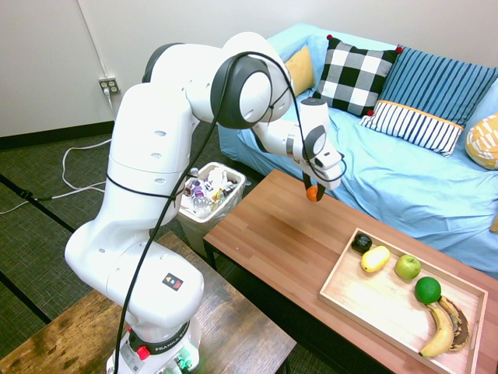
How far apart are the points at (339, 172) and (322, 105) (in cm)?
19.9
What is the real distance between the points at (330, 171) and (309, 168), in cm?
10.4
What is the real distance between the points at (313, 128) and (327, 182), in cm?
20.4
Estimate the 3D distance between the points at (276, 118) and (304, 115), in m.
0.21
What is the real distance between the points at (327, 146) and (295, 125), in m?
0.15
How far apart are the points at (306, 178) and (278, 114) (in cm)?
46.4
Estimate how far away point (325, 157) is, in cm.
85.6
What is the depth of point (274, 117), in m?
0.59
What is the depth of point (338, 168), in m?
0.87
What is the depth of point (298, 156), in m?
0.79
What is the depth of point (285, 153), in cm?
80.0
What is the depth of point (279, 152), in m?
0.81
